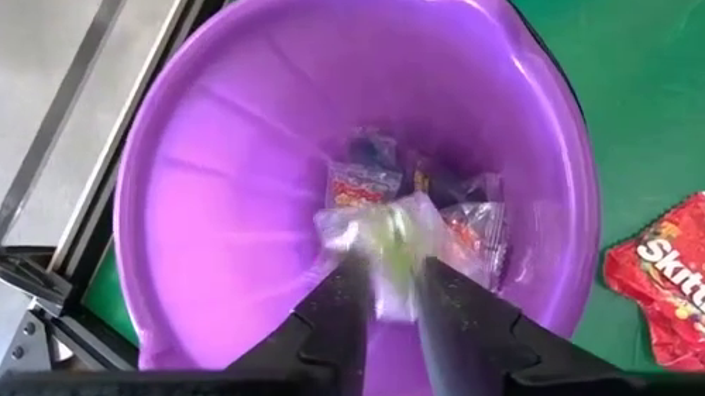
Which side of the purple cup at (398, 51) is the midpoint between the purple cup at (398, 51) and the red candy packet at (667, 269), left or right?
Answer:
right
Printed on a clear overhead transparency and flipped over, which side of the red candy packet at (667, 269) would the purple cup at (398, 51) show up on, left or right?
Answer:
right
